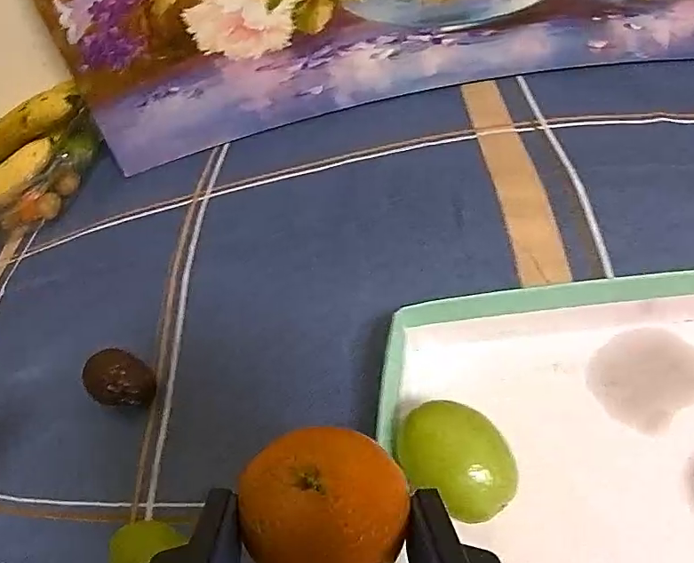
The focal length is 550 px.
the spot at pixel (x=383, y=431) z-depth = 7.8 inches
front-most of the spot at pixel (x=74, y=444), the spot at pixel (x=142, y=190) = the spot at pixel (x=74, y=444)
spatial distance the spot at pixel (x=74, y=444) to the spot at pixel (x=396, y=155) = 10.4 inches
